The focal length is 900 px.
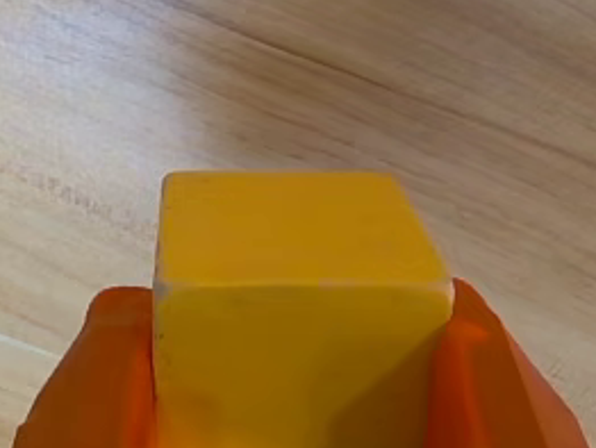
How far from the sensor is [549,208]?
0.701 ft

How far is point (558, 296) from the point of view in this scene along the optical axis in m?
0.224

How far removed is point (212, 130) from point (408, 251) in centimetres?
8.8

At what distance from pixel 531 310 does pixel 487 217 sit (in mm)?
29

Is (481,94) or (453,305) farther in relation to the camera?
(481,94)

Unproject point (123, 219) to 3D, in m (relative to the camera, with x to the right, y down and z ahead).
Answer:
(-0.042, -0.001, 0.211)

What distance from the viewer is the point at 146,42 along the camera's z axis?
0.193 m

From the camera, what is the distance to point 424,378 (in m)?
0.126

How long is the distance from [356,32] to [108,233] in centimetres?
7.5

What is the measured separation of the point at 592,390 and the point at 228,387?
145 millimetres

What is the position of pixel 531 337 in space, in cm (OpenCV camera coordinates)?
(5.9, 2.9, 22.9)

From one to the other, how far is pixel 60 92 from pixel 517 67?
10.1 cm

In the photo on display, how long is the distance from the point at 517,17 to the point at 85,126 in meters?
0.097

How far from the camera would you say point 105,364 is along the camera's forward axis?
11.8cm

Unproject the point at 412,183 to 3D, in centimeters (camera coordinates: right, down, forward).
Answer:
(2.6, -0.9, 21.0)

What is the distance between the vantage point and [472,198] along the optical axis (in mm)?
212

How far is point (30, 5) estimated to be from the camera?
0.621ft

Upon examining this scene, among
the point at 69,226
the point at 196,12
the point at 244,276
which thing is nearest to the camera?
the point at 244,276

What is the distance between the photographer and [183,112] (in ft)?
0.658

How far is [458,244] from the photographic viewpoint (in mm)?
217

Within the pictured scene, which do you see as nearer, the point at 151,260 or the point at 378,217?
the point at 378,217

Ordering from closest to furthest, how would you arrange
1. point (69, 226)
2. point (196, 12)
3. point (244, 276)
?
point (244, 276) → point (196, 12) → point (69, 226)

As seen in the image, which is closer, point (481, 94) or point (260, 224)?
point (260, 224)
